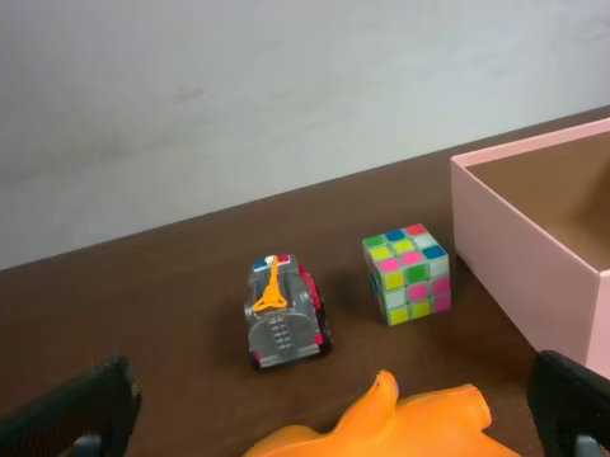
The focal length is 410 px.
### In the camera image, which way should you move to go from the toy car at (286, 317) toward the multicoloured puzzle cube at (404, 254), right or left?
right

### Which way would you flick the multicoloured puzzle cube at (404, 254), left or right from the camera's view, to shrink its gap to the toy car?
left

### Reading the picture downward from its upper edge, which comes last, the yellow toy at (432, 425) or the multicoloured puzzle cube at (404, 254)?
the yellow toy

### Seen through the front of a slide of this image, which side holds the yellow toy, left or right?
right

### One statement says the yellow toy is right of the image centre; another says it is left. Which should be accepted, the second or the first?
the first

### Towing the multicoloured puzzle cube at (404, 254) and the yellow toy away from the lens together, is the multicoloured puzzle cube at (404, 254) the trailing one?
no

